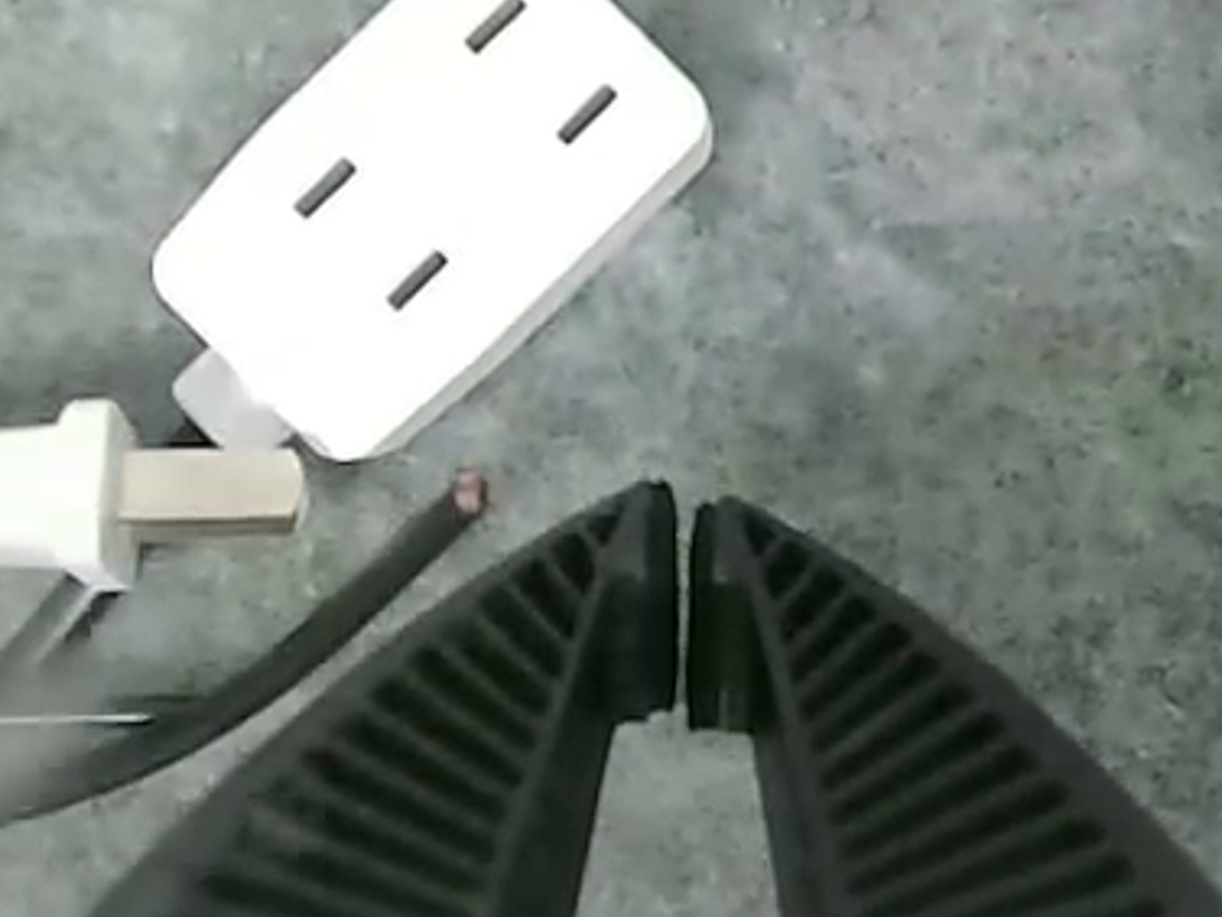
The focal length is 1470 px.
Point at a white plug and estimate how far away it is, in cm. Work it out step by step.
Location: (502, 128)
Edges: (197, 422), (620, 13)
Span in pixels = √((620 - 197)² + (422 - 13)²) = 588 px
Physical span ≈ 5.8 cm
Depth = focal length × physical span / span in pixels = 1470 × 5.8 / 588 = 14.5 cm
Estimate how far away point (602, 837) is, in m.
0.152
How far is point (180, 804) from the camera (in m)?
0.150
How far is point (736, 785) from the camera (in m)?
0.154
